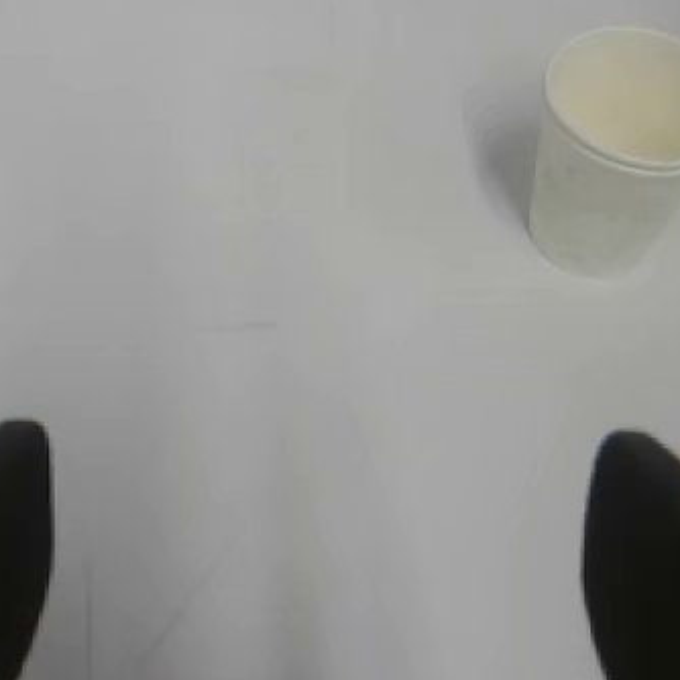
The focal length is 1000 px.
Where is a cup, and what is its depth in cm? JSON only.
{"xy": [642, 108], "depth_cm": 38.9}
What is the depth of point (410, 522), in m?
0.347
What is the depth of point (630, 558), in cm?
9.9
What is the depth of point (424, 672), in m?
0.316
